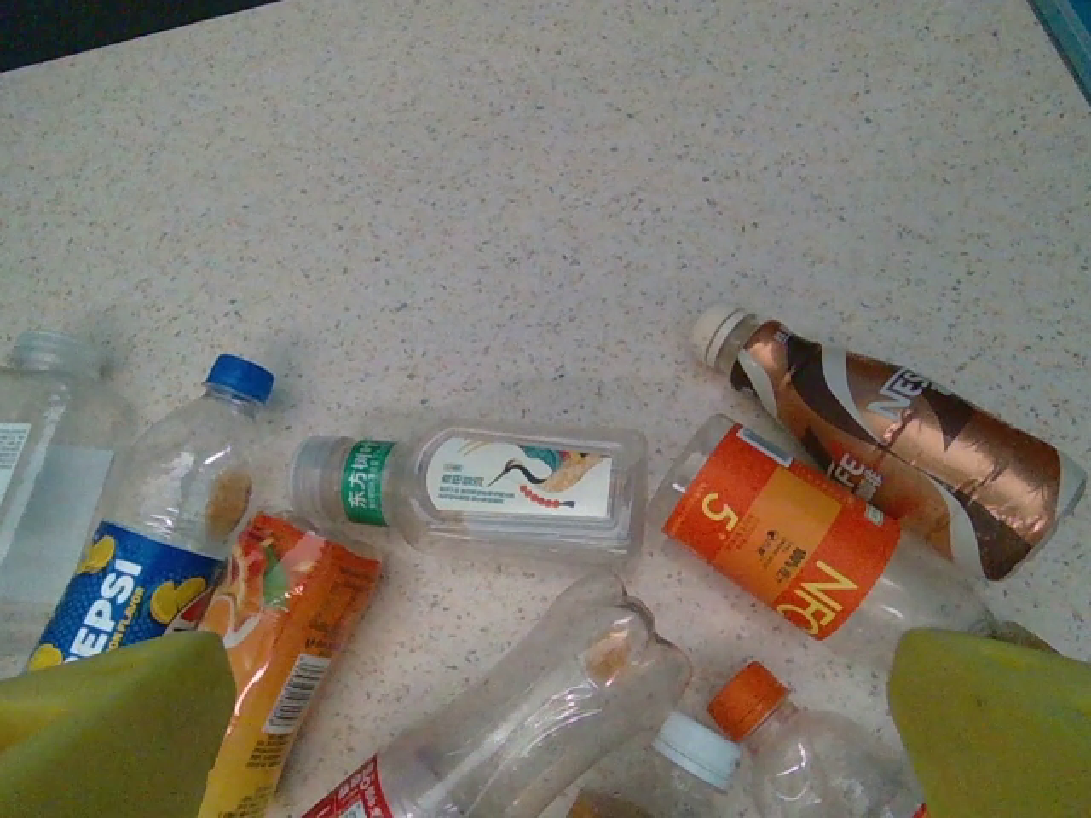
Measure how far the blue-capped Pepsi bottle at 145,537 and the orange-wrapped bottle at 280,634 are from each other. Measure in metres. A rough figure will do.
0.08 metres
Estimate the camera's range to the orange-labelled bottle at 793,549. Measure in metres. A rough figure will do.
0.25 metres
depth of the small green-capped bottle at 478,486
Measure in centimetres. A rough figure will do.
28 centimetres
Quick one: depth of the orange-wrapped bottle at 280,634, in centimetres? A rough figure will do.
27 centimetres
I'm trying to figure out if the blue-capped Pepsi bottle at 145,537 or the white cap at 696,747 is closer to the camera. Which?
the white cap
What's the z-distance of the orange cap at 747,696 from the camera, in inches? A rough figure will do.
10 inches
